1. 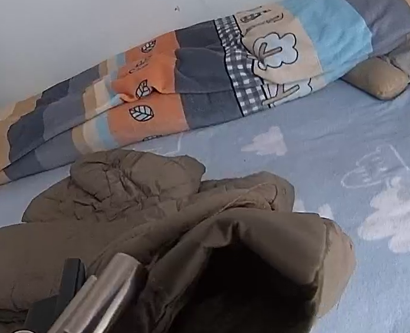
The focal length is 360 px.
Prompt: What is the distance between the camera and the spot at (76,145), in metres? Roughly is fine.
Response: 0.81

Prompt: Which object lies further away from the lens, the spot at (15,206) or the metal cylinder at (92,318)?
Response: spot at (15,206)

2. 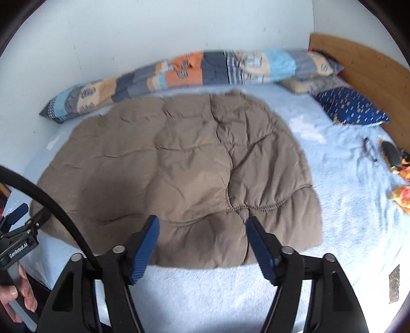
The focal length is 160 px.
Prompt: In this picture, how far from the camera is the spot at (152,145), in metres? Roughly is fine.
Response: 0.21

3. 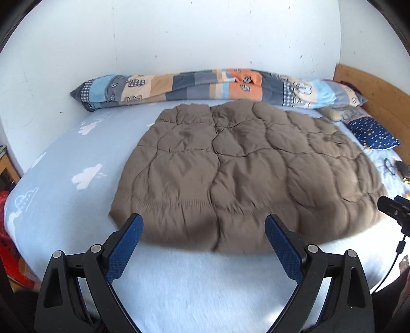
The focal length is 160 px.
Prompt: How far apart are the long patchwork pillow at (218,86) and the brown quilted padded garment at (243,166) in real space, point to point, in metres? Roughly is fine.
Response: 0.64

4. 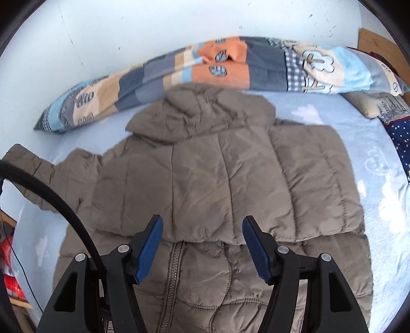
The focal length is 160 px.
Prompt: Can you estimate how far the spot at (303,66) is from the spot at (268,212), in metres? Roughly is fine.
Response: 0.45

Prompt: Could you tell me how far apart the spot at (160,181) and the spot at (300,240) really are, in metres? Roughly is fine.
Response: 0.19

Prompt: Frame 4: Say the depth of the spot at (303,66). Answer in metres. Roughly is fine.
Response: 0.30

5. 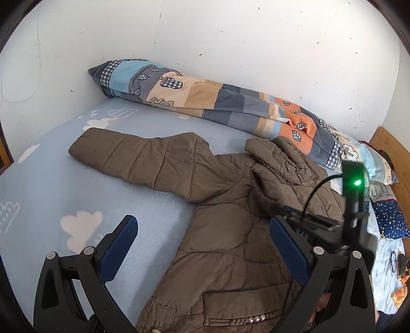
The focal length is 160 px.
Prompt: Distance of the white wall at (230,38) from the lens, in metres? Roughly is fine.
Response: 0.73

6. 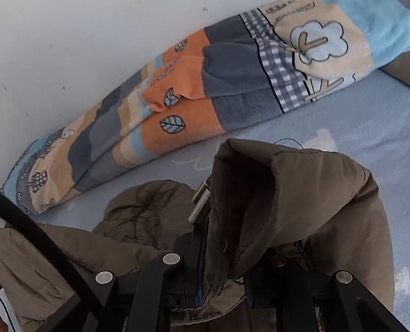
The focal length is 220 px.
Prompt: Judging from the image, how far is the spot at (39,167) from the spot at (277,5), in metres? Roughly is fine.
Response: 0.94

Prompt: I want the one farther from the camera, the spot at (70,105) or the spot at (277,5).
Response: spot at (70,105)

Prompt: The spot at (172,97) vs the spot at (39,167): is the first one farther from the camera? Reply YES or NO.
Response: NO

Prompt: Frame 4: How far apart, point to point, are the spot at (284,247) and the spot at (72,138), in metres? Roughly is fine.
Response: 0.85

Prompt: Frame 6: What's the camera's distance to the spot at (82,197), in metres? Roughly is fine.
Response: 0.61

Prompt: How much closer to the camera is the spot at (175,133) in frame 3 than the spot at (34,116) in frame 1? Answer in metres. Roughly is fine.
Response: 0.58

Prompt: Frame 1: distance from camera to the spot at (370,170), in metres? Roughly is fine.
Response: 0.53

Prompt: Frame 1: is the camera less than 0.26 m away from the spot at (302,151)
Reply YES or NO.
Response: NO

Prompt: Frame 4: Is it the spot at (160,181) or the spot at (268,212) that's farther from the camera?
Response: spot at (160,181)

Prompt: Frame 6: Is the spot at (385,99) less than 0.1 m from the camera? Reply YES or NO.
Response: NO

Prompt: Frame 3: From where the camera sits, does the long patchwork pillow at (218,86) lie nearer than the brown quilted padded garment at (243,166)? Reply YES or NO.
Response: NO

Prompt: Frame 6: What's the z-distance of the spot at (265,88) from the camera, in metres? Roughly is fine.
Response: 0.37

